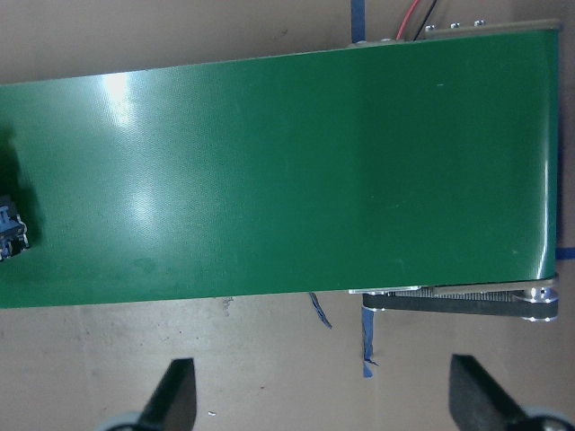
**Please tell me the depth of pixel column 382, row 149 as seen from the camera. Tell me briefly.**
25.8 cm from the camera.

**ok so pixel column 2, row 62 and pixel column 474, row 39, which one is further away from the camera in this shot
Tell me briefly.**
Pixel column 2, row 62 sits farther back.

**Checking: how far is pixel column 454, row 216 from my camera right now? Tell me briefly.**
It's about 26.1 cm away.

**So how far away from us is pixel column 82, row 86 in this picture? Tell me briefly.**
The depth is 26.6 cm.

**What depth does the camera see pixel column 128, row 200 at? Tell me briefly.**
Pixel column 128, row 200 sits about 27.5 cm away.

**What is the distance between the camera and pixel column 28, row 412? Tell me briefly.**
That's 38.8 cm.

